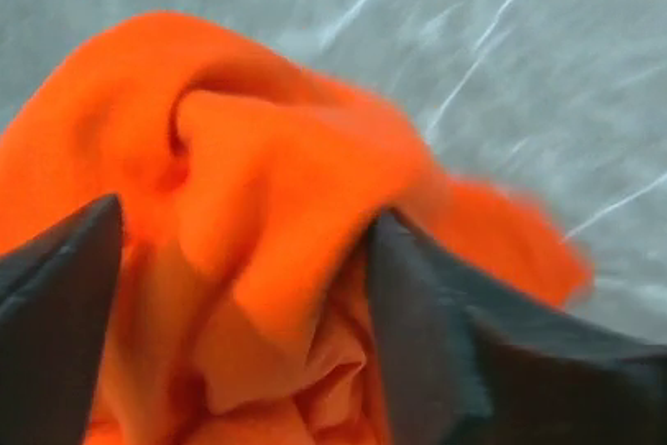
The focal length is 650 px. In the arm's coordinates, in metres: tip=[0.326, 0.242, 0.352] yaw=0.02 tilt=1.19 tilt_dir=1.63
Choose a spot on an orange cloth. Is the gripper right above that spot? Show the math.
Orange cloth: pixel (252, 166)
Where the gripper would land: (240, 211)
Offset right in the image ~ 0.004 m
Offset up in the image ~ 0.007 m
Image right, in the arm's axes = (cos(yaw), sin(yaw)) = (cos(0.02), sin(0.02)) = (1.000, 0.020)
Image up, in the arm's axes = (-sin(yaw), cos(yaw)) = (-0.020, 1.000)
Move = offset right * image right + offset up * image up = 0.004 * (1.000, 0.020) + 0.007 * (-0.020, 1.000) = (0.004, 0.007) m
Target = tip + move = (0.326, 0.242) + (0.004, 0.007) = (0.330, 0.249) m
Length of the move = sqrt(0.004**2 + 0.007**2) = 0.008 m
Lined up (within 0.02 m)? 0.008 < 0.02, so yes
